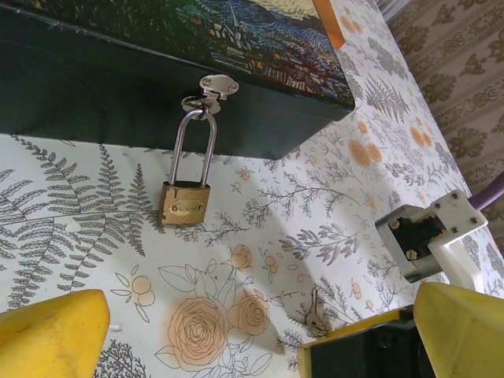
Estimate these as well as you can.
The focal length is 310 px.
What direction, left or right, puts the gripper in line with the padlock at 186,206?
left
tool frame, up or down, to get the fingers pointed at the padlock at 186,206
down
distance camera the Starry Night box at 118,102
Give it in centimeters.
16.1
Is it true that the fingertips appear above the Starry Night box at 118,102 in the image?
no
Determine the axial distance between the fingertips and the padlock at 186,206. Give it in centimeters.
9.7
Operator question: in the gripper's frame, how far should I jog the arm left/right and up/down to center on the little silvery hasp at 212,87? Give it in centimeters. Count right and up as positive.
[-2.5, 5.0]
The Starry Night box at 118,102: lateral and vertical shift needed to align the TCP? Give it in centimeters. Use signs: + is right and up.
[-7.4, 4.3]
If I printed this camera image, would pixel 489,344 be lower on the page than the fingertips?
yes
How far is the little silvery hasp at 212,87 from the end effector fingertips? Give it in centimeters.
11.5
